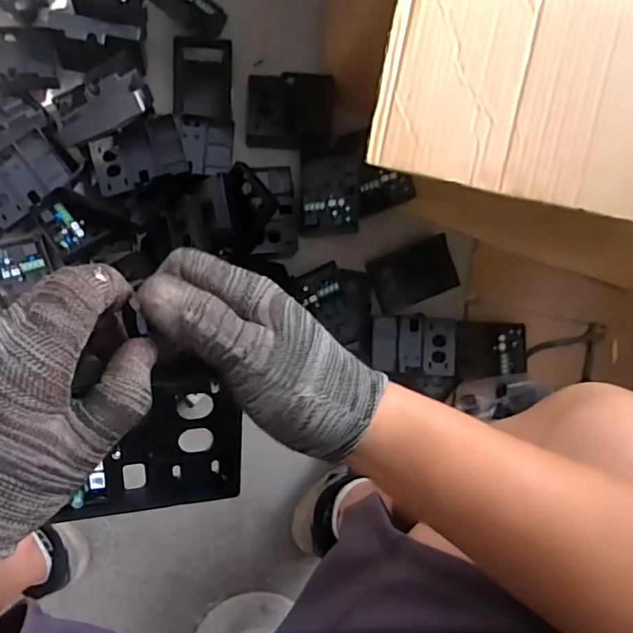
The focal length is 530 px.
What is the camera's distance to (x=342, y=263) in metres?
0.85

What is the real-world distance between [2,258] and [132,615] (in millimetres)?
538

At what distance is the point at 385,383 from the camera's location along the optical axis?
0.28 meters

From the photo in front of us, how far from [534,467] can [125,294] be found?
22.7 centimetres

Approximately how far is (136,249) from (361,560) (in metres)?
0.53

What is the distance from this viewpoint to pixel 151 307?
0.24 m

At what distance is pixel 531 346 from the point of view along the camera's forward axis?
0.87 metres

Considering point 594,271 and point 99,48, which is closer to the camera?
point 99,48

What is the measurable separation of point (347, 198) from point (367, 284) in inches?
5.07

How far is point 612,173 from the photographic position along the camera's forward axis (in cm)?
55.6

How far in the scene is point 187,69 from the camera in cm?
84.0

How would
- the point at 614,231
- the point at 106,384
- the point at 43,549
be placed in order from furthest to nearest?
the point at 614,231 → the point at 43,549 → the point at 106,384

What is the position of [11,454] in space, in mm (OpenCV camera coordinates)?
(-126, 57, 196)

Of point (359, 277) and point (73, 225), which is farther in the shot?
point (359, 277)

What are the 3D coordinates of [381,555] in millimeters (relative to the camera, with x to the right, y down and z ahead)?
(55, 214, 456)

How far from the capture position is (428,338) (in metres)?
0.80

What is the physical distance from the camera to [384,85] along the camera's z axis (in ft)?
1.69

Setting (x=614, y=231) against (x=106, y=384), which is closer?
(x=106, y=384)

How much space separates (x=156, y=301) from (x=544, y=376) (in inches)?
29.95

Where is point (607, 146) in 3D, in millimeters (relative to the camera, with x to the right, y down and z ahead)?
(263, -151, 554)

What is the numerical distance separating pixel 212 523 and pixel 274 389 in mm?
580

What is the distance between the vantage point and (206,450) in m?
0.30

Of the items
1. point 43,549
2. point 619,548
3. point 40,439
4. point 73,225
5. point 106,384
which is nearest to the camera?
point 40,439
